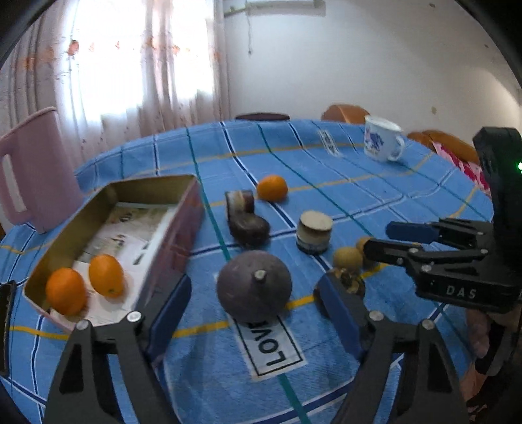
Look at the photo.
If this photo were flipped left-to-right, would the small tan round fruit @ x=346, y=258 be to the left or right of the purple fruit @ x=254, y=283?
left
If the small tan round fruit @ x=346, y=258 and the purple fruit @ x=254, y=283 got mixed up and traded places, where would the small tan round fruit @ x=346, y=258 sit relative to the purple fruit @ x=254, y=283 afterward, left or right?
left
